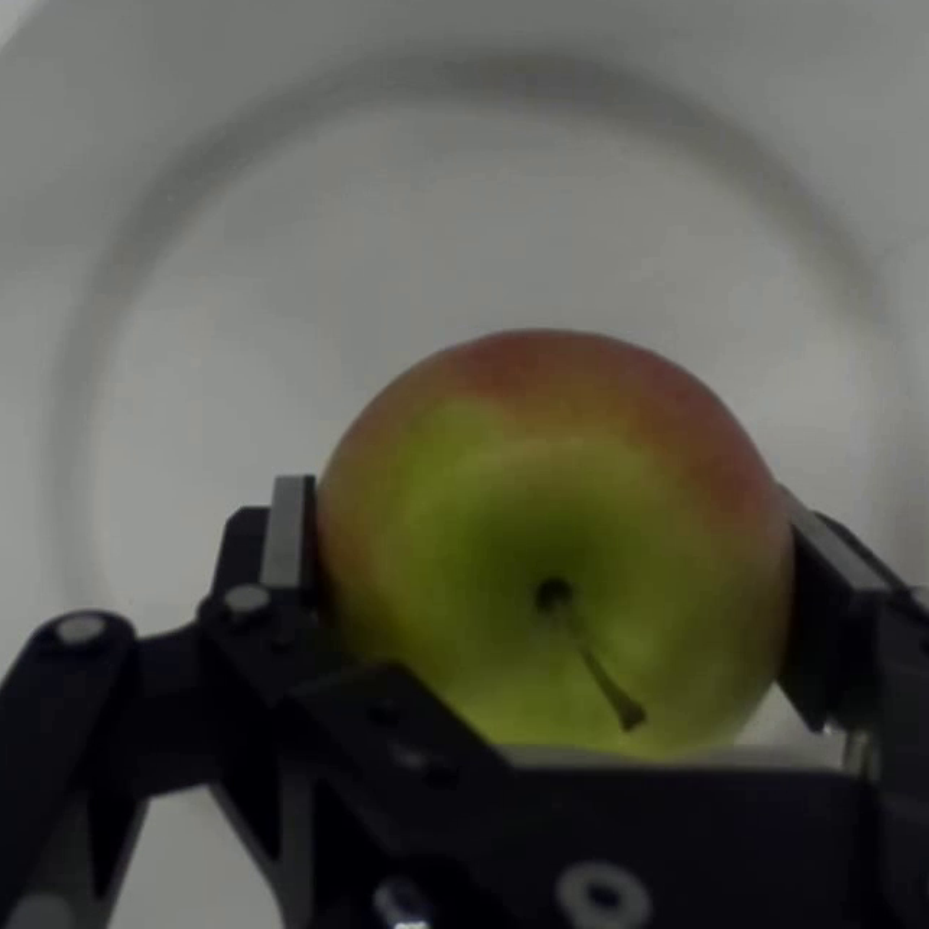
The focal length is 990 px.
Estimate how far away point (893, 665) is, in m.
0.10
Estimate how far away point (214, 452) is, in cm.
21.4
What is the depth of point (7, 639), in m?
0.22
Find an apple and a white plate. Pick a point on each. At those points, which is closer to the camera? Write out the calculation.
Apple: pixel (555, 529), depth ≈ 13.0 cm
White plate: pixel (370, 124), depth ≈ 20.2 cm
Comparison: 13.0 < 20.2
Closer: apple
